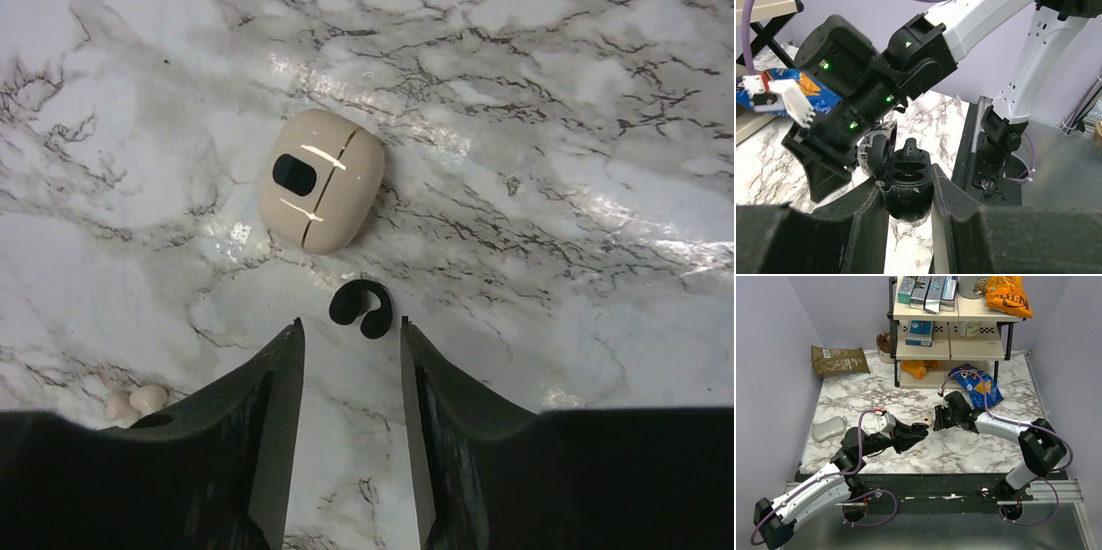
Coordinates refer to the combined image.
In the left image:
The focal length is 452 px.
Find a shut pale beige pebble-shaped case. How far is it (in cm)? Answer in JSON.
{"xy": [322, 176], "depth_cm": 16.7}
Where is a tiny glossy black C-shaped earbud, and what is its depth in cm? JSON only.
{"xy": [361, 310], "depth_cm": 19.6}
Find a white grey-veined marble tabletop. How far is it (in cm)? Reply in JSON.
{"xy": [574, 172], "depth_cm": 16.6}
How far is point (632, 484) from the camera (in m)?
0.031
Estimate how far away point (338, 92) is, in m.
0.185
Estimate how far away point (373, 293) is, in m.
0.194
